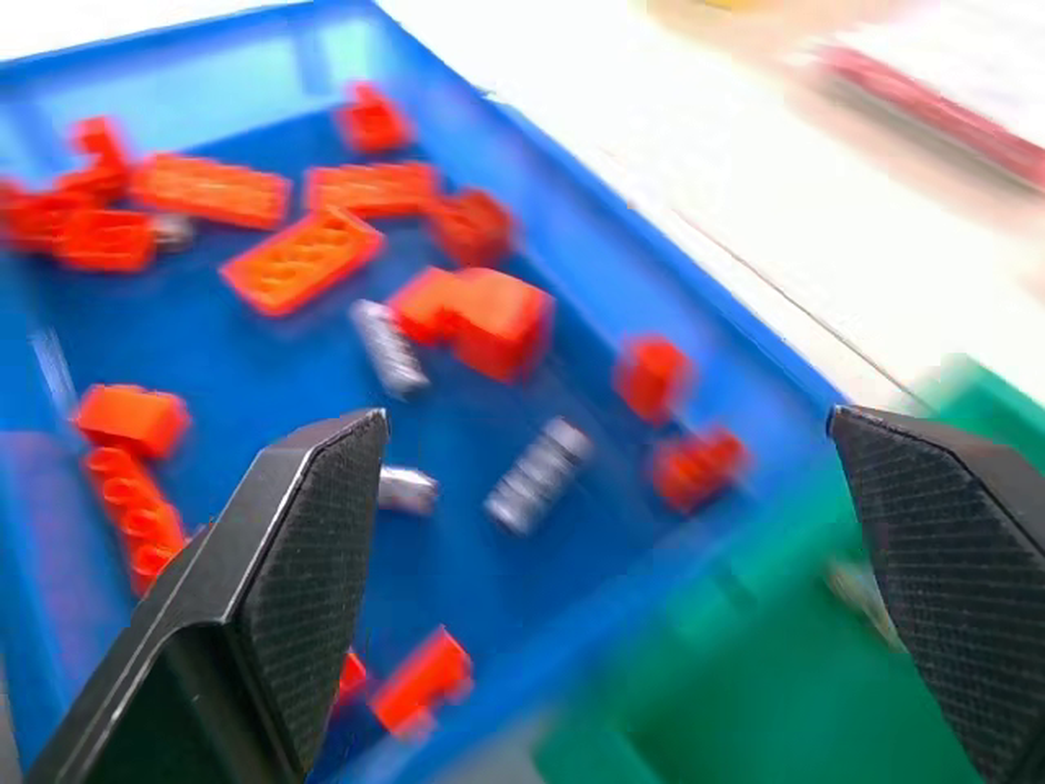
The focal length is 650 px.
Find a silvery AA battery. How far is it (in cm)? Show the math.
Location: (534, 482)
Edges: (518, 459), (560, 494)
Apparent size = √((560 − 518)² + (494 − 459)²) = 55 px
True size ≈ 2.0 cm
Distance from the camera = focal length × true size / apparent size = 650 × 2.0 / 55 = 23.6 cm
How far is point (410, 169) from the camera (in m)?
0.319
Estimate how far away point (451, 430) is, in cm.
24.4
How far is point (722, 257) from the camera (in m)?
0.329
